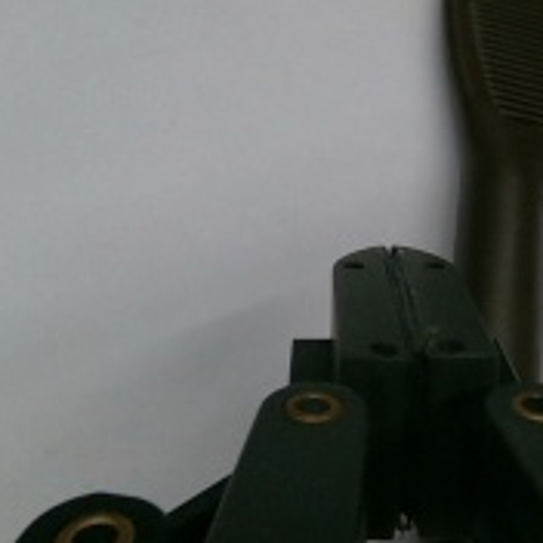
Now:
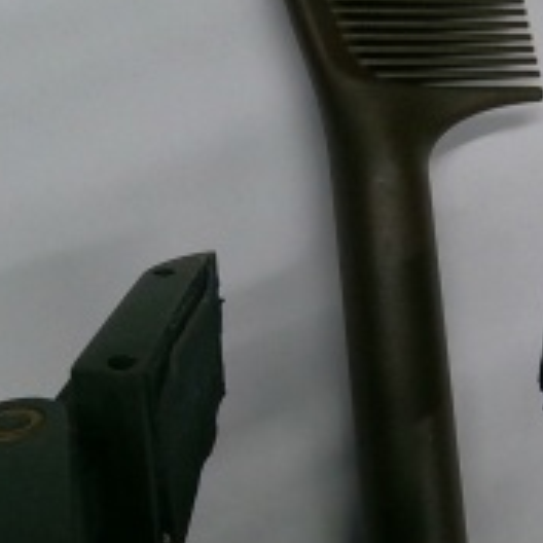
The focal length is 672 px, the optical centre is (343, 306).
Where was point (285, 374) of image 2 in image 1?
hidden
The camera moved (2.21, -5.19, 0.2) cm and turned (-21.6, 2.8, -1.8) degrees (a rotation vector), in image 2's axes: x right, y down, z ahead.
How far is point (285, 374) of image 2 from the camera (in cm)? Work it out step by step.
Same point in image 1: hidden, so can't triangulate
Depth by eye ~ 13.4 cm
